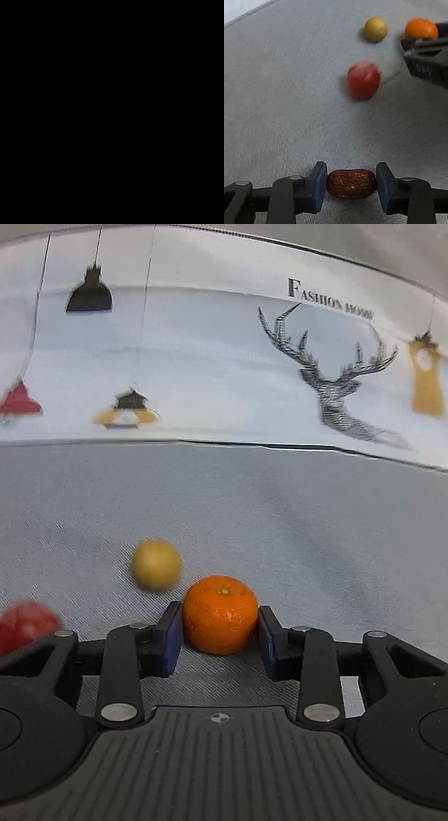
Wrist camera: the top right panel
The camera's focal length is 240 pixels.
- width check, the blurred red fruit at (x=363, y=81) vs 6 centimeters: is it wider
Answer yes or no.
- no
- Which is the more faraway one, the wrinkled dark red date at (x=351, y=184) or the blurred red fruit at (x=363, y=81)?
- the blurred red fruit
